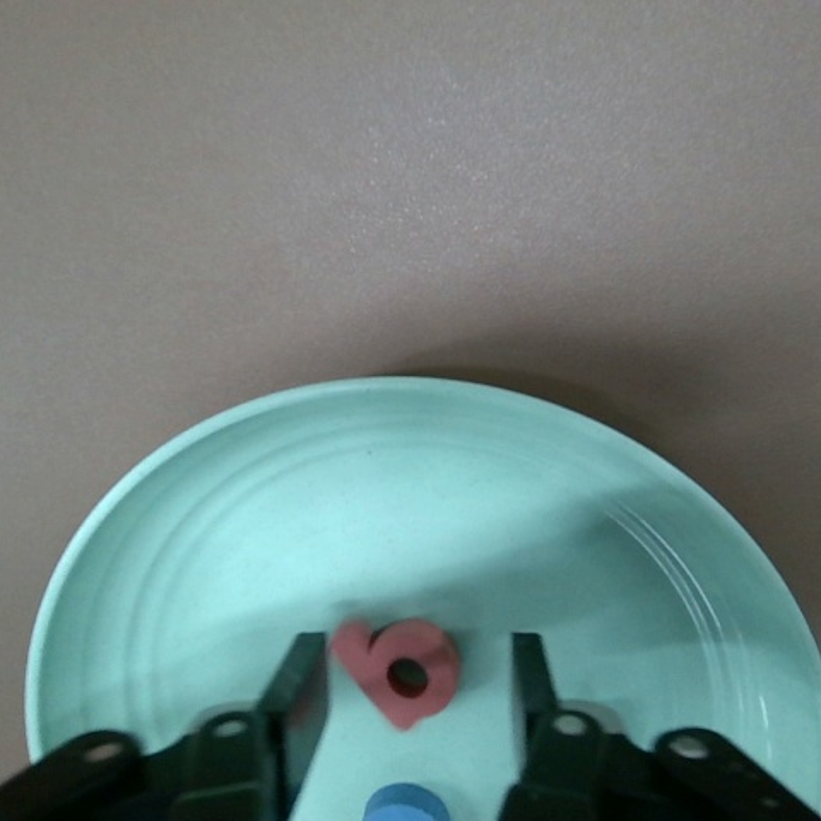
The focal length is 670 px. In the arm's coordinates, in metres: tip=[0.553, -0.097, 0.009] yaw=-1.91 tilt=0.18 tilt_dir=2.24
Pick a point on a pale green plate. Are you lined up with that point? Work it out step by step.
Pale green plate: at (418, 496)
Spot straight below the gripper: (418, 662)
Offset right in the image: about 0.000 m
Offset up in the image: about 0.041 m
Image right, in the arm's axes = (cos(yaw), sin(yaw)) = (cos(-1.91), sin(-1.91)) = (-0.333, -0.943)
Image up, in the arm's axes = (-sin(yaw), cos(yaw)) = (0.943, -0.333)
Move = offset right * image right + offset up * image up = 0.000 * (-0.333, -0.943) + 0.041 * (0.943, -0.333) = (0.039, -0.014) m
Goal = tip + move = (0.553, -0.097) + (0.039, -0.014) = (0.592, -0.111) m
Distance to move = sqrt(0.039^2 + (-0.014)^2) = 0.041 m
Lined up (within 0.02 m)? 0.041 >= 0.02, so no
